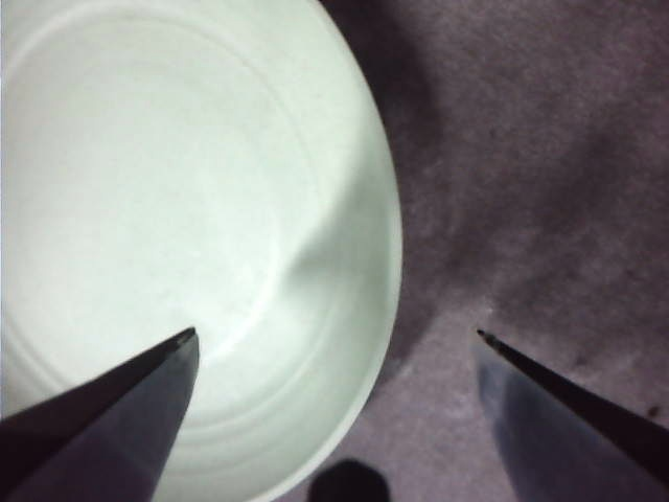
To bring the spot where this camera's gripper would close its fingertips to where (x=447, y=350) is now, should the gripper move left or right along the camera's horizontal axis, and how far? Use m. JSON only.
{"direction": "right", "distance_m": 0.034}

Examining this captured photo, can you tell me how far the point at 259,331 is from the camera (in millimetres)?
167

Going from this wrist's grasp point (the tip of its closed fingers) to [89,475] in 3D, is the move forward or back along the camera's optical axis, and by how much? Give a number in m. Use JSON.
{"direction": "back", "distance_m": 0.052}

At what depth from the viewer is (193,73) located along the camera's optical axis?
6.03 inches

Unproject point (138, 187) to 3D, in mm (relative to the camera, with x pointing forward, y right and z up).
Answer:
(169, -73, 22)

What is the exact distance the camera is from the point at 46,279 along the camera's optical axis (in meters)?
0.188

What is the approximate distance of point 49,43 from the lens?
0.512 feet

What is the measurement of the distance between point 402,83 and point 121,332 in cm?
13.8

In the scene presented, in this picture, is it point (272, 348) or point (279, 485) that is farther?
point (272, 348)

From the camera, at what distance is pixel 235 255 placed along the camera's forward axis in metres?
0.163

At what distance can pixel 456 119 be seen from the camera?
13.7 centimetres

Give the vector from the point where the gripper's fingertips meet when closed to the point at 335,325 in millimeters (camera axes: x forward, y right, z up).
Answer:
(23, -3, 0)

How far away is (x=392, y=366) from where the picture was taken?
0.517 ft

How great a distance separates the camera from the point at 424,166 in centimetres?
14.2

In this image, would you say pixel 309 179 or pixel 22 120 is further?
pixel 22 120

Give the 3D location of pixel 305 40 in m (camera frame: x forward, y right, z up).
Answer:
(0.123, -0.010, 0.055)

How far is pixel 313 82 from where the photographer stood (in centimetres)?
13.1

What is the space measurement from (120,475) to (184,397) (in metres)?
0.028

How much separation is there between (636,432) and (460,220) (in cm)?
7.4

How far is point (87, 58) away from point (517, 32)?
13.6cm

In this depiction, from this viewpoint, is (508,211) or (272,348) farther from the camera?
(272,348)

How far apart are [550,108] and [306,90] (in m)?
0.068

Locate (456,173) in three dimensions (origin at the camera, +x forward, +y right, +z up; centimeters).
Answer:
(14.0, 3.4, 2.3)

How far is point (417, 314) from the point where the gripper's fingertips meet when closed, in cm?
3.0

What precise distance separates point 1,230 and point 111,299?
0.181 ft
